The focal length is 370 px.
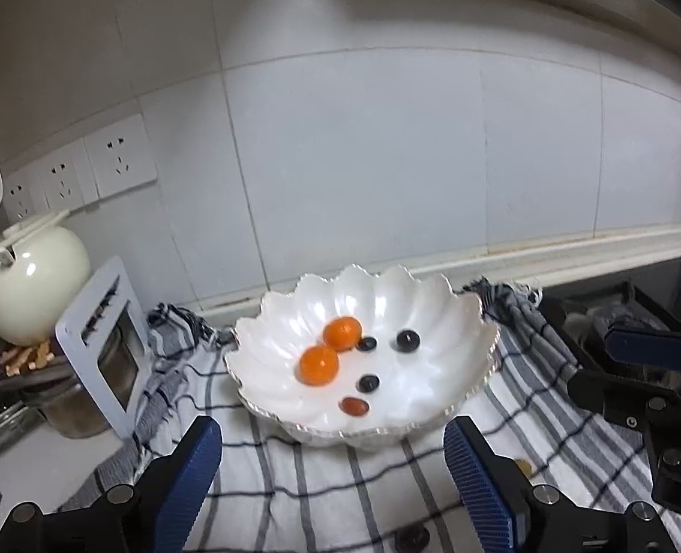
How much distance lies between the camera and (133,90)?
14.16 inches

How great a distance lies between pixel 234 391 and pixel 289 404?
3.45 inches

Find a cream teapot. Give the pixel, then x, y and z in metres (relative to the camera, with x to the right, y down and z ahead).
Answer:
(34, 276), at (-0.320, -0.013, 0.290)

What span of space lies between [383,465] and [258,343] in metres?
0.197

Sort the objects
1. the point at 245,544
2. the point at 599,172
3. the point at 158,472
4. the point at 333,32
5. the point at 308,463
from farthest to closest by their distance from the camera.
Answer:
the point at 599,172 → the point at 333,32 → the point at 308,463 → the point at 245,544 → the point at 158,472

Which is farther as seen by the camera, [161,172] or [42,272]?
[161,172]

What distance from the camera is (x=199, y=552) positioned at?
22.7 centimetres

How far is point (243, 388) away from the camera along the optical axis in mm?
323

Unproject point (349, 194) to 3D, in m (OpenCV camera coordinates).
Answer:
(0.012, -0.108, 0.477)

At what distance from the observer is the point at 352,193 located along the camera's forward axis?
1.569 feet

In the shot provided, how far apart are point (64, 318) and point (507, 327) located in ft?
1.648

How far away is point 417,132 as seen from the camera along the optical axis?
0.455 meters

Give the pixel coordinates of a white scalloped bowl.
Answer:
(432, 300)

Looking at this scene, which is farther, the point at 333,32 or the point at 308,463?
the point at 333,32

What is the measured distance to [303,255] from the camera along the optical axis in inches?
19.81

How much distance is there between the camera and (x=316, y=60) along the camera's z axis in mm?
394

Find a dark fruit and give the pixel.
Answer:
(411,541)

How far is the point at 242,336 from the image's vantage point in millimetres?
398

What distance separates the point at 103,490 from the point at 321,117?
486 mm

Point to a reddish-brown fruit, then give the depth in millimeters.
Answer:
[354, 406], 345 millimeters

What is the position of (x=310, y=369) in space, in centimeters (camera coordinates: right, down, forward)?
(-3.2, 9.9, 38.2)
